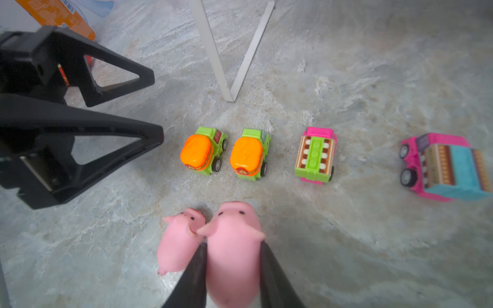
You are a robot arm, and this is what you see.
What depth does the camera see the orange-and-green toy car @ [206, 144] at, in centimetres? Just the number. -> 15.5
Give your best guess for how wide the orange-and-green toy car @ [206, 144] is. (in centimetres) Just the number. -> 3.7
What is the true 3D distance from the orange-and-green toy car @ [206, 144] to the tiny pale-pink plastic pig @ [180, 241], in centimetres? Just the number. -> 7.6
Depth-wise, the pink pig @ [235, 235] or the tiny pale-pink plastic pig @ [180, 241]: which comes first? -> pink pig
